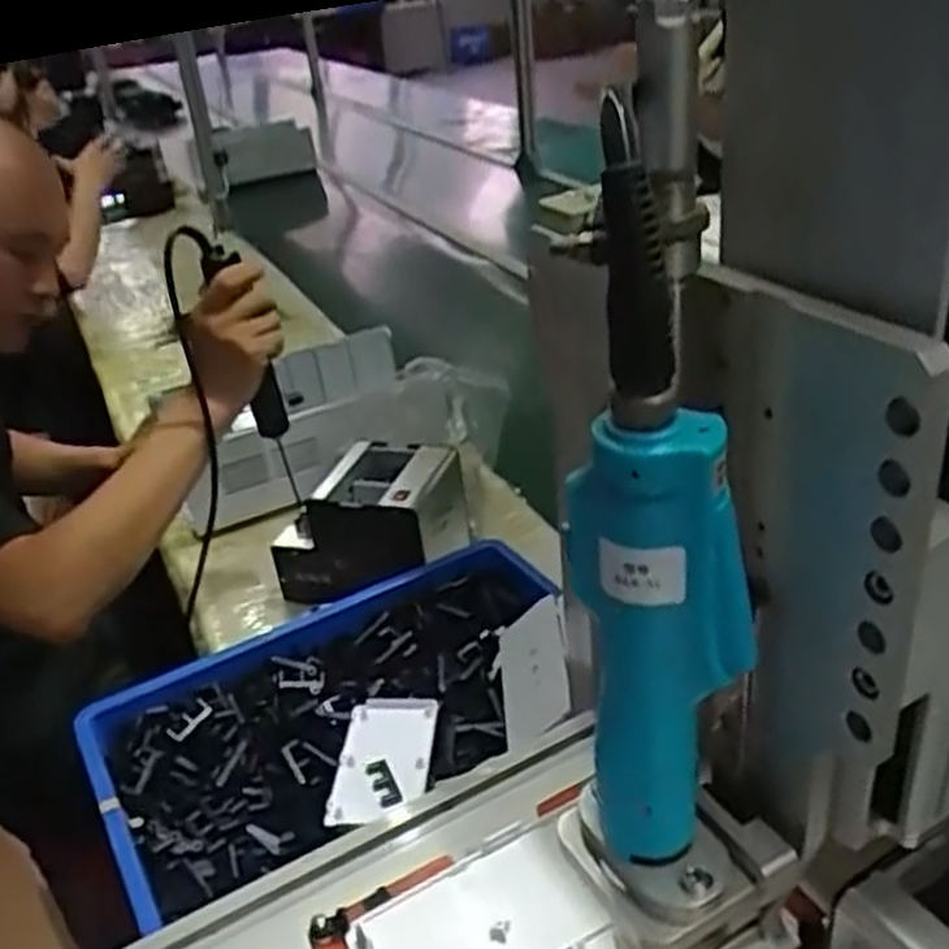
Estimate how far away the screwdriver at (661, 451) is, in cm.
29.0
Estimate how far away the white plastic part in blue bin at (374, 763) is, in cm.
80.6
